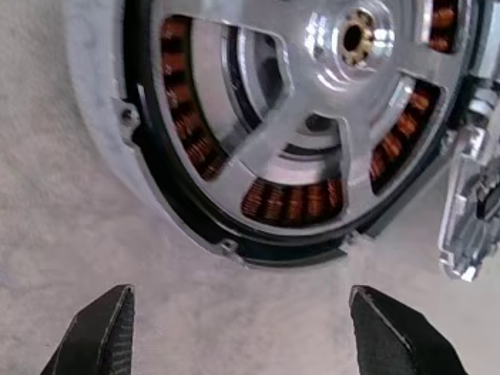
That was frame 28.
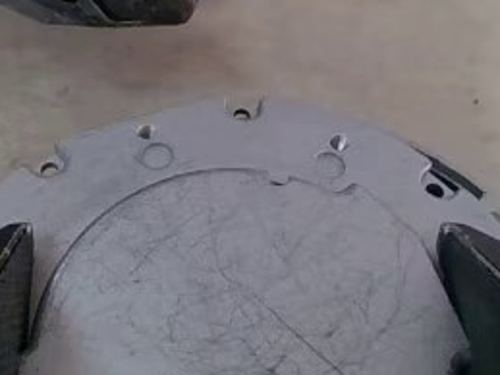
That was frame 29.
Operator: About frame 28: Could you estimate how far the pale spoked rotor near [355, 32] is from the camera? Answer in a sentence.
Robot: From where the picture was taken, the pale spoked rotor near [355, 32] is about 12.6cm away.
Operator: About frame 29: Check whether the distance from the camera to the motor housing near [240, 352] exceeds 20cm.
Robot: No
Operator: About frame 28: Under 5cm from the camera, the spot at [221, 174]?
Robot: No
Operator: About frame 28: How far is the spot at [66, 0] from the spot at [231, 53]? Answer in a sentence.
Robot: Between the spot at [66, 0] and the spot at [231, 53], the distance is 3.3cm.
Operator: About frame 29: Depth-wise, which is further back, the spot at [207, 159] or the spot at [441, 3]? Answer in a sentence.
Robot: Depth comparison of the spot at [207, 159] and the spot at [441, 3]: the farther is the spot at [441, 3].
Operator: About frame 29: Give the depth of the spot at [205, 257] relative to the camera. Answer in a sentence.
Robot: The distance from the camera to the spot at [205, 257] is 10.4cm.
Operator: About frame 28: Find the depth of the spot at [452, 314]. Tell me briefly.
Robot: The spot at [452, 314] appears at a camera distance of 22.9cm.
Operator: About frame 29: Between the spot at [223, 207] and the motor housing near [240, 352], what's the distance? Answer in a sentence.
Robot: Measured in 3D, the distance from the spot at [223, 207] to the motor housing near [240, 352] is 2.1cm.
